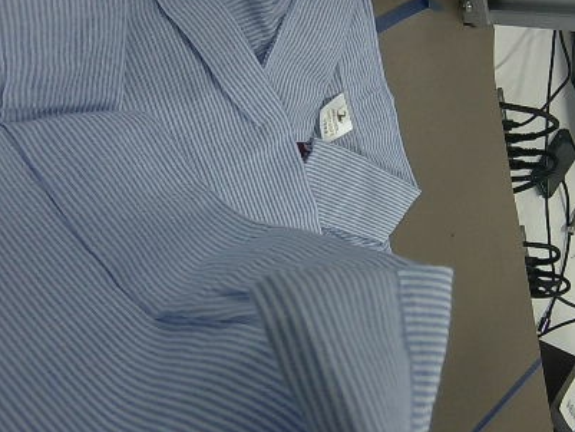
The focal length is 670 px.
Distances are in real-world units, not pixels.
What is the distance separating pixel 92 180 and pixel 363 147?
18.9 cm

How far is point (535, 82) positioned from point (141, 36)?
518 millimetres

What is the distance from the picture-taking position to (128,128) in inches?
12.76

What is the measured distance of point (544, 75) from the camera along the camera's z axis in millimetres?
716

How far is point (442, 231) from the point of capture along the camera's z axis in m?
0.514

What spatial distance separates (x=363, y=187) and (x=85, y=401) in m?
0.243

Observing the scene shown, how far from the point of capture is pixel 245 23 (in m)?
0.355

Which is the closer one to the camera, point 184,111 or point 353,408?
point 353,408

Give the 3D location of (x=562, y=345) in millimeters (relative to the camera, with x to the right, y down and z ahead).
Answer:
(385, 181, 913)

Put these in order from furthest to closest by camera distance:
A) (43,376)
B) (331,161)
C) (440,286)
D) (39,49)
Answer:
(331,161) → (39,49) → (43,376) → (440,286)

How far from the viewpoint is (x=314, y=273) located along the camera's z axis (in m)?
0.194

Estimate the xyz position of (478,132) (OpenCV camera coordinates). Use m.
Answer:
(0.148, -0.065, 0.508)

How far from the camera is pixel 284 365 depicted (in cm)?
18.1

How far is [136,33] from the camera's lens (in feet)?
1.058

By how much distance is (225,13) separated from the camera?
346 mm

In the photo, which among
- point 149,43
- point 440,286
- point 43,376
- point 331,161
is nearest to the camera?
point 440,286

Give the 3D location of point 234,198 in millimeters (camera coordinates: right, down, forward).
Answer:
(-30, -10, 382)

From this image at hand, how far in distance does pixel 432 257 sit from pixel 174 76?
263mm

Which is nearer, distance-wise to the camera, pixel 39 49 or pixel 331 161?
pixel 39 49

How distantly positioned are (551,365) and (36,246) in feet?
2.332

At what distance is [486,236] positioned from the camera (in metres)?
0.554

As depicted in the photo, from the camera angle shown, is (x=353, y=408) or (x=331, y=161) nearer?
(x=353, y=408)
